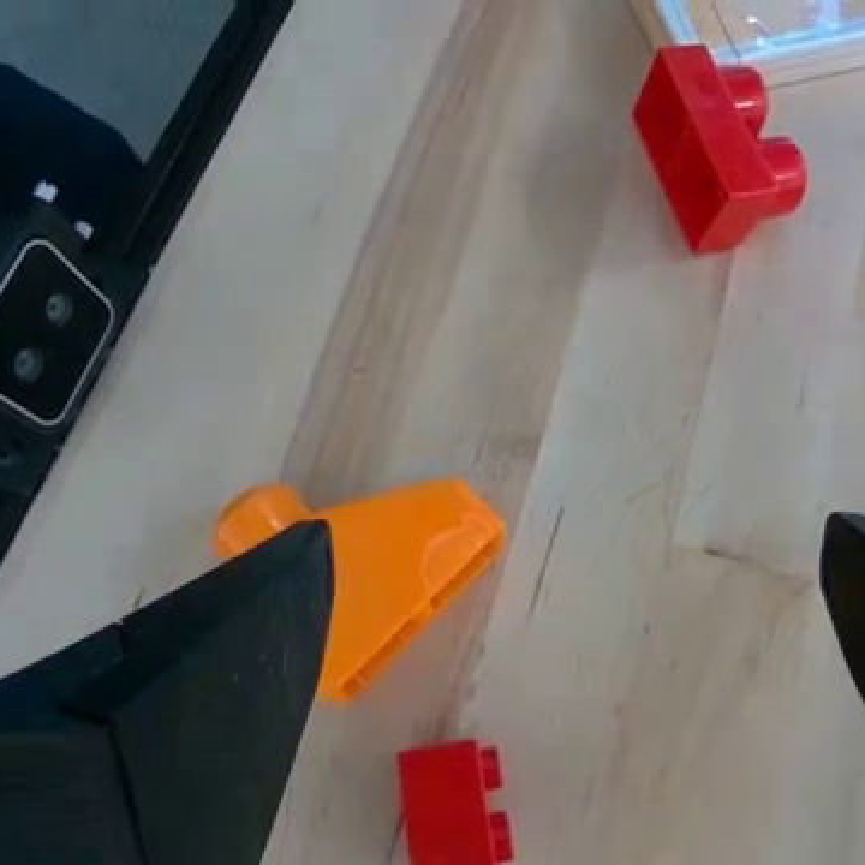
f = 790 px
> is the orange toy down or up from the red block seen at <731, 171> in the photo? one word answer
Options: up | down
down
> The orange toy is the destination. Which way should the red block seen at <731, 171> be pushed: left or right?
Options: right | left
left
> Is it true that advancing the gripper 7 centimetres would make its fingertips overshoot the red block seen at <731, 171>?
Options: Yes | No
No
